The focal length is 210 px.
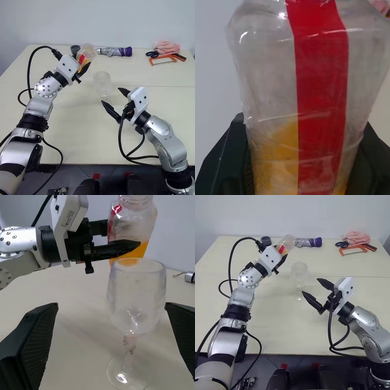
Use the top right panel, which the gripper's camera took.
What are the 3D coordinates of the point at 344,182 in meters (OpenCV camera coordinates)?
(0.017, 0.028, 0.070)

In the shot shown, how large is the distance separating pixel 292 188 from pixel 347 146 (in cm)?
2.2

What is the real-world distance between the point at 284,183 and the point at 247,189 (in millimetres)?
12

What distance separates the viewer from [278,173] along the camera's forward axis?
2.61 inches

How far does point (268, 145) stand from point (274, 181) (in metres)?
0.013

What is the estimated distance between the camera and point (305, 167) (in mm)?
65

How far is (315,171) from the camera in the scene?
0.066 m

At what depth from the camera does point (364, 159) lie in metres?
0.062

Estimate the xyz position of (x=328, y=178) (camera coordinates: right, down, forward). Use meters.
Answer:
(0.011, 0.025, 0.068)

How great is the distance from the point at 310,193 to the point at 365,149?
0.074ft

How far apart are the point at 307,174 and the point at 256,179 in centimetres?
1.7

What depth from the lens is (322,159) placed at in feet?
0.211

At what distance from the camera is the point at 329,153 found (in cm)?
6.4

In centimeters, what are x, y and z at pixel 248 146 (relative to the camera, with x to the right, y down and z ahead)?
(-1.4, 1.5, 6.5)

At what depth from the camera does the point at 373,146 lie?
64 millimetres

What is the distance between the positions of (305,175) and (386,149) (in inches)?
1.00

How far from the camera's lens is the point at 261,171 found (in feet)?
0.221

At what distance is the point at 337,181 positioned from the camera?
0.069 metres
